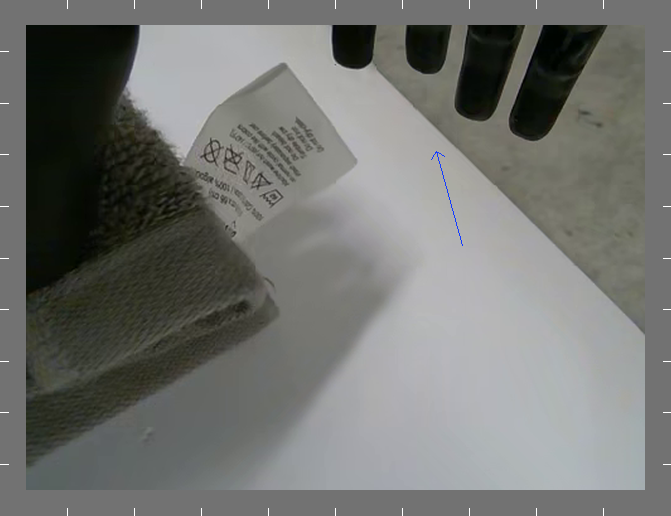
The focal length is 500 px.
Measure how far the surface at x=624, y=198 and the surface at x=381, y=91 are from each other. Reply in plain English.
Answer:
Straight-line distance, the surface at x=624, y=198 to the surface at x=381, y=91: 26.2 centimeters.
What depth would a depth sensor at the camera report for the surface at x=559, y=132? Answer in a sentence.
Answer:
The distance from the camera to the surface at x=559, y=132 is 48.7 centimeters.
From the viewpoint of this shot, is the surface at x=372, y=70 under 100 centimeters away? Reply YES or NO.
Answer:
YES.
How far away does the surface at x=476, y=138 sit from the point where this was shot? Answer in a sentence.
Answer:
The distance between the lens and the surface at x=476, y=138 is 52.1 centimeters.
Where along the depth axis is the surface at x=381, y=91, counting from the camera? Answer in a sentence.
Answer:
Seen from the camera, the surface at x=381, y=91 lies at a depth of 49.3 centimeters.
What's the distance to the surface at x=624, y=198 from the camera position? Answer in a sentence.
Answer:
The surface at x=624, y=198 has a depth from the camera of 48.7 centimeters.
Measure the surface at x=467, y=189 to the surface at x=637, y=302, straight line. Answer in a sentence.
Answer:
The distance separating the surface at x=467, y=189 and the surface at x=637, y=302 is roughly 23.1 centimeters.
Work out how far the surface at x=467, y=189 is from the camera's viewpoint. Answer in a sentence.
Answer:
The image puts the surface at x=467, y=189 at a depth of 45.7 centimeters.
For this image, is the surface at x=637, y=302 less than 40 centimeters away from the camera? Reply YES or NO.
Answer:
NO.
